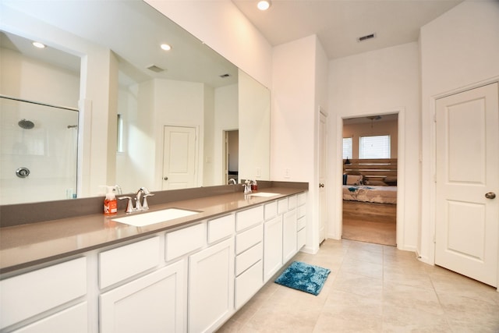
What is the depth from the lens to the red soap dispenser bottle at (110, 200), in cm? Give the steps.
Edges: (110, 186), (110, 215)
Physical span parallel to the image plane ≈ 17.6 cm
Apparent span = 215 - 186 = 29 px
Focal length ≈ 220 px
Distance = focal length × physical span / apparent span = 220 × 17.6 / 29 = 133.5 cm
